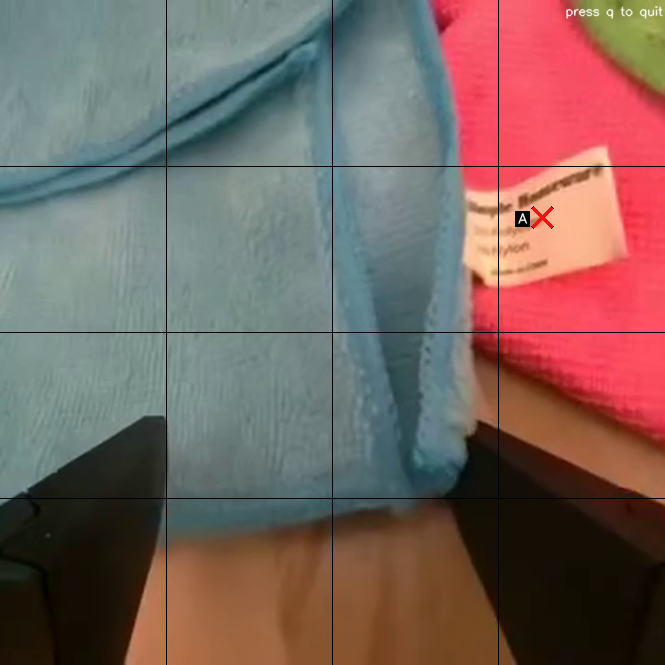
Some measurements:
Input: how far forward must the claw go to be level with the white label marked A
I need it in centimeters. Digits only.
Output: 1.4
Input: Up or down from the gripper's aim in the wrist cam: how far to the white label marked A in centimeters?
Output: 3.8 up
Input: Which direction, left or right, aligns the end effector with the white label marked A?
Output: right
